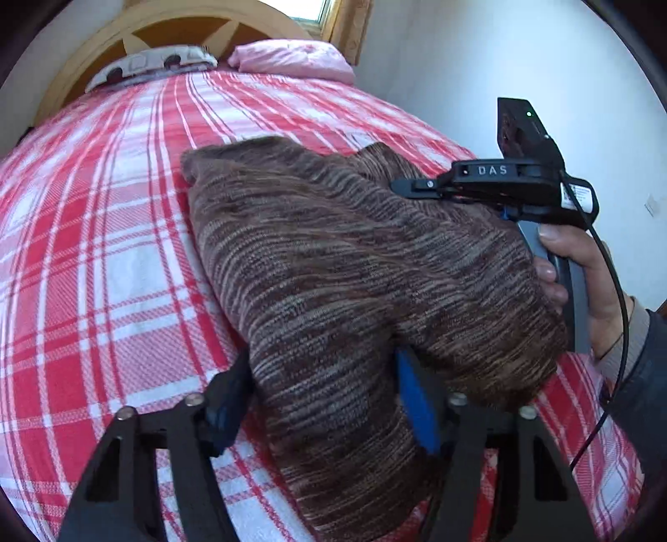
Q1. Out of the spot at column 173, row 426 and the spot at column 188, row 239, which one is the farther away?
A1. spot at column 188, row 239

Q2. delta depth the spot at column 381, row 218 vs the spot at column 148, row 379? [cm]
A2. 6.9

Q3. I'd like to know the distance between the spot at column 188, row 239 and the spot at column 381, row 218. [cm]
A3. 13.9

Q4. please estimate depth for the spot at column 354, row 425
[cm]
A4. 9.3

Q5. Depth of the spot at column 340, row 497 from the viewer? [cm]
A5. 8.1

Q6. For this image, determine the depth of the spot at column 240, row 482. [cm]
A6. 8.6

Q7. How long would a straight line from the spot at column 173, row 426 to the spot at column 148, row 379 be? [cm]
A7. 6.5

